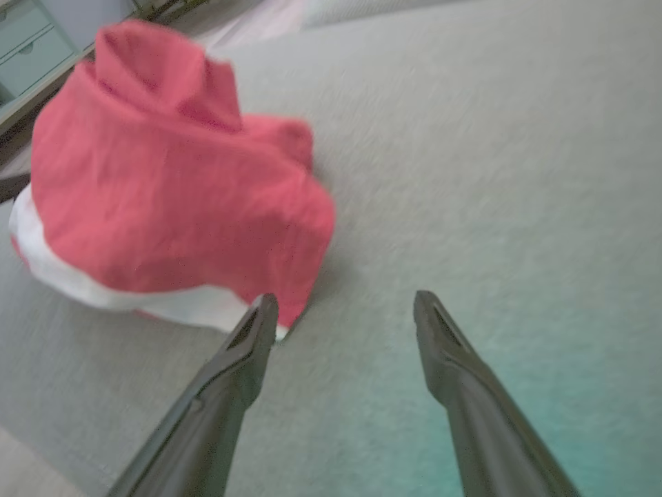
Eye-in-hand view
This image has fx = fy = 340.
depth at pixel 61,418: 193 mm.
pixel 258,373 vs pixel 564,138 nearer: Pixel 258,373.
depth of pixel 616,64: 190 mm.
